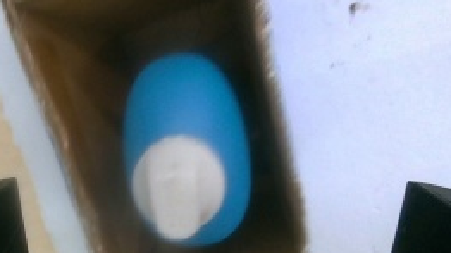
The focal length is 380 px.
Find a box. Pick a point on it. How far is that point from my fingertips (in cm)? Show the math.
Where the fingertips would meet: at (202, 204), depth: about 11.4 cm
Box: at (78, 54), depth: about 20.9 cm
Ahead = object depth - fingertip depth = 20.9 - 11.4 = 9.5 cm
Right of the fingertips: about -6.1 cm
Down from the fingertips: about -7.7 cm
Distance = sqrt(ahead^2 + right^2 + down^2) = sqrt(9.5^2 + (-6.1)^2 + (-7.7)^2) = 13.7 cm
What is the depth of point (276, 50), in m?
0.292
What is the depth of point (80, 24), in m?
0.209
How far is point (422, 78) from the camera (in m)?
0.281
